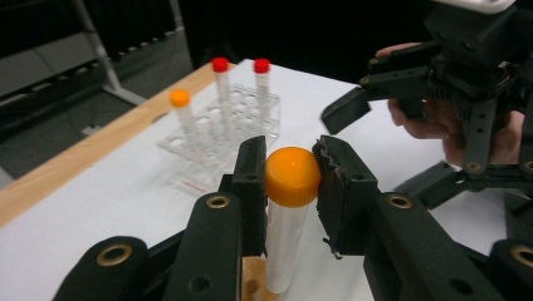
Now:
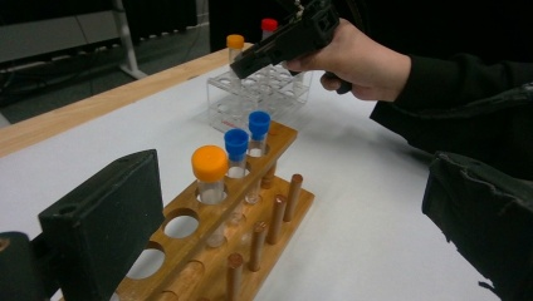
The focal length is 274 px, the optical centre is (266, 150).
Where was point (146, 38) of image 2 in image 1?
[125, 51]
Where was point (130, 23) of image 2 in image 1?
[104, 41]
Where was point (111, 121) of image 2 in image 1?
[65, 196]
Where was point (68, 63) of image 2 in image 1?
[50, 91]
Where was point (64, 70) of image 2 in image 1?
[47, 100]
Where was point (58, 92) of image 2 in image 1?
[44, 124]
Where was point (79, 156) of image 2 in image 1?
[27, 252]
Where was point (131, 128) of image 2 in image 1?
[86, 203]
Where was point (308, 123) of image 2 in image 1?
hidden
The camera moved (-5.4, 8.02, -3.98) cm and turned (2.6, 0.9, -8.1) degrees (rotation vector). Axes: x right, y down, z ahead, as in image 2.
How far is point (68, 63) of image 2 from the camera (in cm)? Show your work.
Same point in image 1: (50, 91)
Lens distortion: small
With the camera's turn undone = (50, 91) rotated by (-2.6, -0.9, 8.1) degrees = (55, 73)
Parallax in x = 55 - 68 = -13 px
Pixels from centre = 55 - 266 = -211 px
Depth = (focal length × move right - pixels from centre × move ahead) / parallax = (274 × (-5.4) - (-211) × (-3.98)) / (-13) = (-1479.6 - 839.78) / (-13) = -2319.38 / (-13) = 178.4 cm
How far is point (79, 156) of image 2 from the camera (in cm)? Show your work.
Same point in image 1: (27, 252)
Lens distortion: small
With the camera's turn undone = (27, 252) rotated by (-2.6, -0.9, 8.1) degrees = (2, 232)
Parallax in x = 2 - 79 = -77 px
Pixels from centre = 2 - 266 = -264 px
Depth = (focal length × move right - pixels from centre × move ahead) / parallax = (274 × (-5.4) - (-264) × (-3.98)) / (-77) = (-1479.6 - 1050.72) / (-77) = -2530.32 / (-77) = 32.9 cm
